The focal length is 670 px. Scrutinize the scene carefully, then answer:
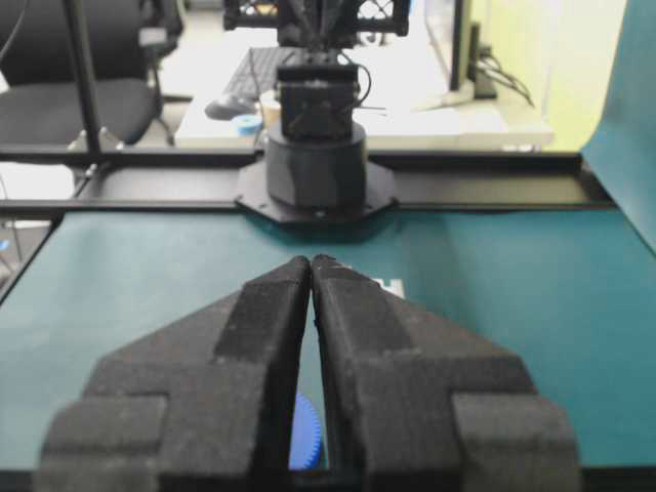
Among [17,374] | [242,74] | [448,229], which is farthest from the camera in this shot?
[242,74]

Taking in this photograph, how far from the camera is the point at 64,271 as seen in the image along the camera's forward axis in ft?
1.794

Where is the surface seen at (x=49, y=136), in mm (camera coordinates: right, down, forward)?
(-617, -269, 1499)

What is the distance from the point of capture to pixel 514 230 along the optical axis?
0.609 m

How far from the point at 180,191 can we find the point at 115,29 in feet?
4.405

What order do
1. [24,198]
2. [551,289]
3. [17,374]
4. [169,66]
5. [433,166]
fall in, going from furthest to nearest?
[169,66]
[433,166]
[24,198]
[551,289]
[17,374]

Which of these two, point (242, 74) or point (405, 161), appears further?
point (242, 74)

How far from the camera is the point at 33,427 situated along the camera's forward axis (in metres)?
0.397

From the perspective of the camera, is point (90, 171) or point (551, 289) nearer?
point (551, 289)

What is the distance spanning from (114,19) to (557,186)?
1.504m

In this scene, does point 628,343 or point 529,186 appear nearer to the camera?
point 628,343

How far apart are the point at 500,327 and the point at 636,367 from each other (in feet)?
0.300

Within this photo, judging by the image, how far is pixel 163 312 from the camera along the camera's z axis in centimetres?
49.7

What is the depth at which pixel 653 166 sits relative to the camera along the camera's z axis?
575mm

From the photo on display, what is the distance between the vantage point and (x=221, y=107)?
3.393 feet

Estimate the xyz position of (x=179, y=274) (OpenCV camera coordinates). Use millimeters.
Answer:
(-117, 14, 542)

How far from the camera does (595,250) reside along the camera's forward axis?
577 millimetres

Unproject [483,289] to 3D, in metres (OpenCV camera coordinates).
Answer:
(0.125, 0.026, 0.523)

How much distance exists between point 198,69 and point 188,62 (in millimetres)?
155

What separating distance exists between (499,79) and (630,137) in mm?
659

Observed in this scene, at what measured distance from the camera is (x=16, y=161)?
72.8cm

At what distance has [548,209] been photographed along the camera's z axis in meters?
0.640

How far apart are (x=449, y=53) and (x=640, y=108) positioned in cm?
53.1
